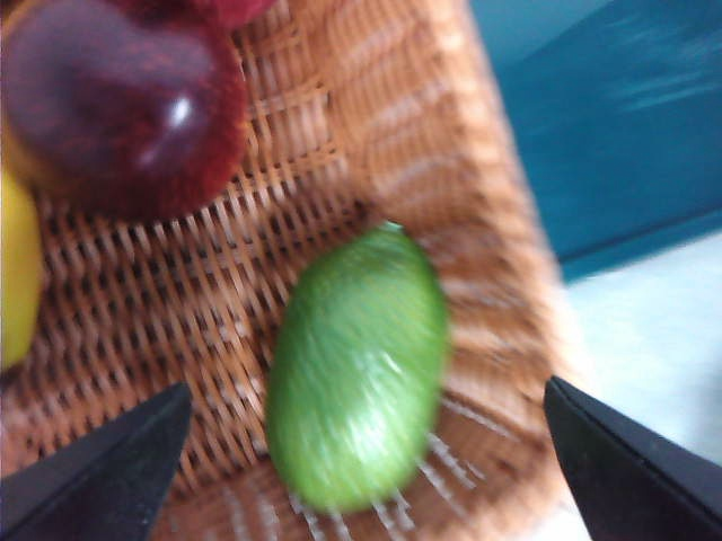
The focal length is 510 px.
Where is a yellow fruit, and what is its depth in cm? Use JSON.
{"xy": [15, 277], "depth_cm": 14.1}
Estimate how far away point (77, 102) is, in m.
0.121
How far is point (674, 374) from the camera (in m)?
0.245
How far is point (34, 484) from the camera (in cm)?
7.9
